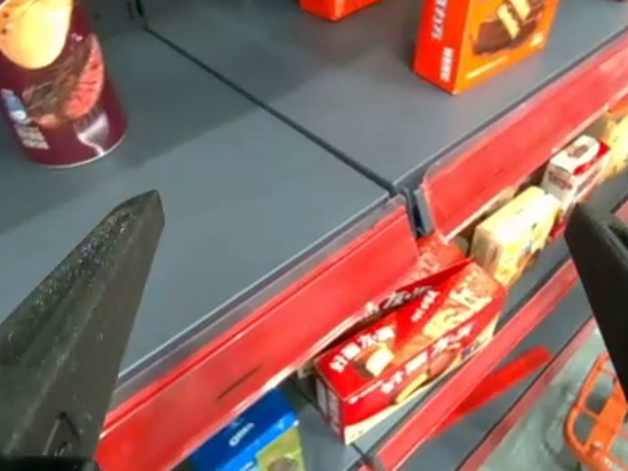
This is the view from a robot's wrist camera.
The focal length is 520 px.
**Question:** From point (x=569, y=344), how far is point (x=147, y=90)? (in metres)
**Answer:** 1.005 metres or so.

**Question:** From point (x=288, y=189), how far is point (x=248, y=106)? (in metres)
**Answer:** 0.087 metres or so.

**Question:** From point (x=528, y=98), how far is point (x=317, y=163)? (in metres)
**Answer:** 0.159 metres or so.

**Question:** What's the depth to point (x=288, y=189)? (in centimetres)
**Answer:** I'd estimate 29.5 centimetres.

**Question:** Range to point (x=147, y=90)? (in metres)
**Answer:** I'd say 0.368 metres.

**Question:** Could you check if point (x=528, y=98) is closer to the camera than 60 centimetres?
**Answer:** Yes.

